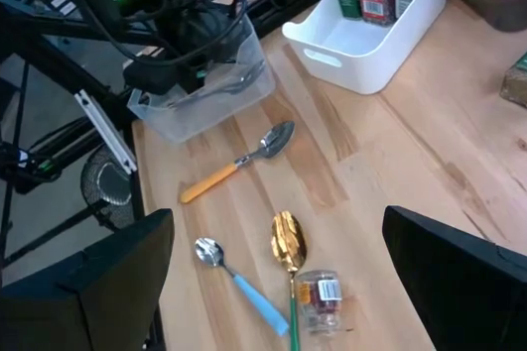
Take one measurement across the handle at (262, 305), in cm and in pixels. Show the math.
Real span ≈ 8.4 cm
Edge pixels: (235, 275), (285, 330)
Apparent span = √((285 − 235)² + (330 − 275)²) = 74 px
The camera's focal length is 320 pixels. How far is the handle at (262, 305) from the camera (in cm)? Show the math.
Distance = focal length × real span ÷ apparent span = 320 × 8.4 ÷ 74 = 36.3 cm
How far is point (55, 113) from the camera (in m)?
2.42
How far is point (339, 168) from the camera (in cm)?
38.7
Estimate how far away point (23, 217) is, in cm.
206.5
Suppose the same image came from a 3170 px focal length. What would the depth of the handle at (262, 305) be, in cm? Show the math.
Distance = focal length × real span ÷ apparent span = 3170 × 8.4 ÷ 74 = 359.8 cm
